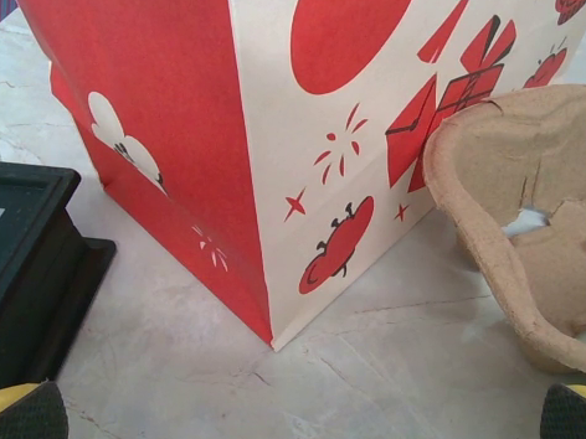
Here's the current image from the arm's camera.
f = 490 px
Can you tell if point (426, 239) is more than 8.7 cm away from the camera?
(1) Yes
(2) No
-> (1) Yes
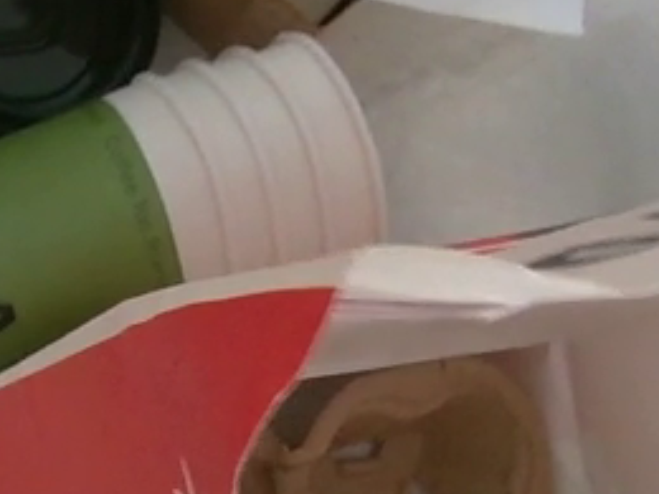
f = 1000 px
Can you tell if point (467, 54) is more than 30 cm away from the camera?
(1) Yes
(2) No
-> (1) Yes
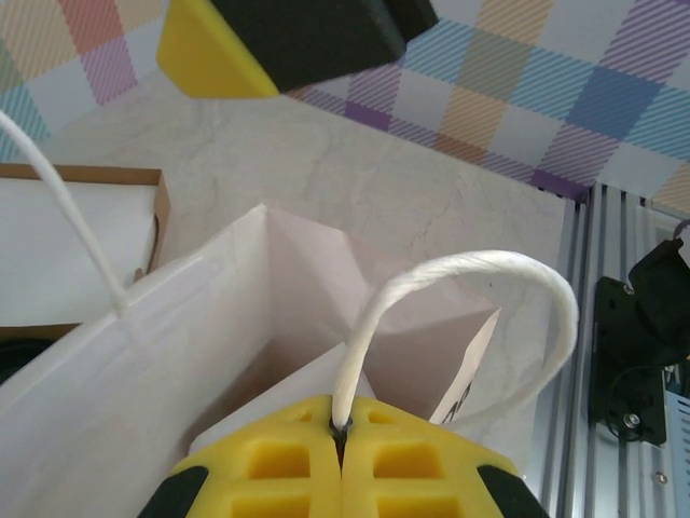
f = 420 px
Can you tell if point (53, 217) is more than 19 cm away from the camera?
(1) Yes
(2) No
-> (1) Yes
